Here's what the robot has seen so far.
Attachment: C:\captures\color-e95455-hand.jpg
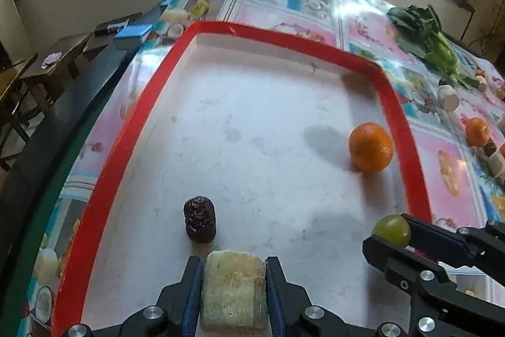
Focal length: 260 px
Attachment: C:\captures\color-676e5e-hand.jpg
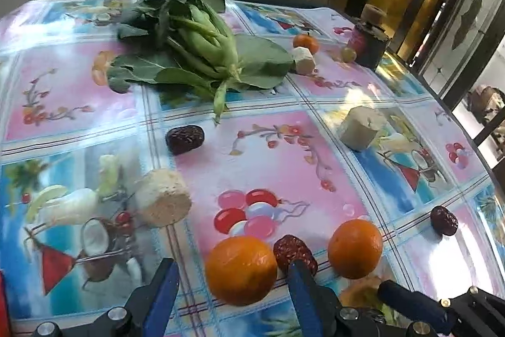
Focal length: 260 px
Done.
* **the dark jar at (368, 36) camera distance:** 10.1 inches
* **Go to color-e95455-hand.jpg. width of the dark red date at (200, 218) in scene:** 0.6 inches
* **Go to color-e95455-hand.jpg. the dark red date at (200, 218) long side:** 1.0 inches
